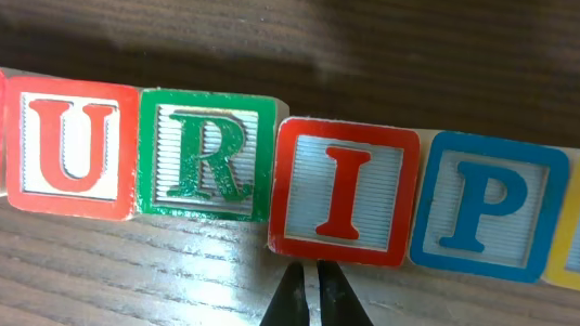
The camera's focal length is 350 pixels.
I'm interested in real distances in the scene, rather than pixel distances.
If I drew a straight line from the spot at (451, 157) to the spot at (490, 11), how long would it be?
2.1 in.
between the spot at (309, 29) and the spot at (574, 247) which is further from camera
The spot at (309, 29).
What depth does the camera see the spot at (104, 184) at?
3.1 in.
